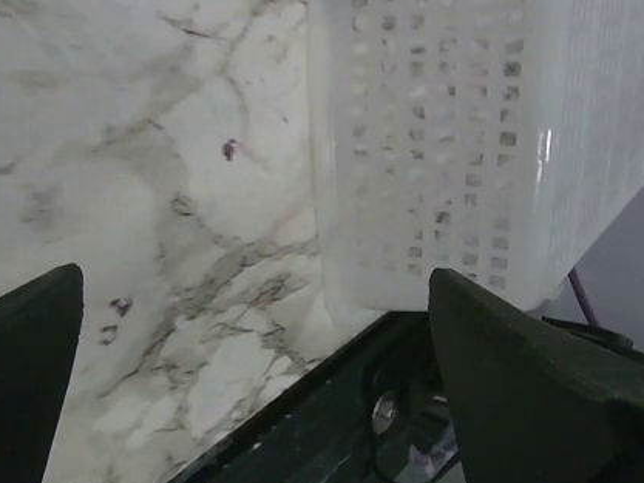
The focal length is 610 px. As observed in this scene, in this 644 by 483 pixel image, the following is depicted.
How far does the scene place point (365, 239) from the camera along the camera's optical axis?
0.332 metres

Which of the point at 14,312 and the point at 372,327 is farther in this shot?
the point at 372,327

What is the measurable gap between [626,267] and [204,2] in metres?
0.593

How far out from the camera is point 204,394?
0.921ft

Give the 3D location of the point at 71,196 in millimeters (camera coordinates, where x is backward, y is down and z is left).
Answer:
(-203, -15, 87)

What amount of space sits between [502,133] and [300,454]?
0.210 m

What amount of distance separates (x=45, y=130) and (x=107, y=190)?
1.28 inches

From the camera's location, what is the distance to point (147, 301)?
24.1cm

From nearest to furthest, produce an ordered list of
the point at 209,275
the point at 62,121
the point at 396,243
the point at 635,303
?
1. the point at 62,121
2. the point at 209,275
3. the point at 396,243
4. the point at 635,303

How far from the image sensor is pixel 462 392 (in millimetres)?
126

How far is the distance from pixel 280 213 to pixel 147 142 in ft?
0.290

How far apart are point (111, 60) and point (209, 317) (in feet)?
0.395

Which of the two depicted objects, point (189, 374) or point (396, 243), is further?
point (396, 243)

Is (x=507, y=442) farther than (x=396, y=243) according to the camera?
No

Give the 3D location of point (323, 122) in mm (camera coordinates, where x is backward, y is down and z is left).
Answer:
(-307, -61, 0)

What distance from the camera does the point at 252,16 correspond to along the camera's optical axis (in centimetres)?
25.1

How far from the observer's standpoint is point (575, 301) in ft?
2.199

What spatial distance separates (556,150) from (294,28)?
13.2 centimetres

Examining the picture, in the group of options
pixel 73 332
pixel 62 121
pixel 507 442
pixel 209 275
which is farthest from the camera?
pixel 209 275

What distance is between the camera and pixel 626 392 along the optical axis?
0.076m

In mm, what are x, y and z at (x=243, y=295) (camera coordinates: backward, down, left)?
(-287, 25, 38)

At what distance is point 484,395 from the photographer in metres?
0.113

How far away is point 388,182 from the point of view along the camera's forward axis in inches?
12.18
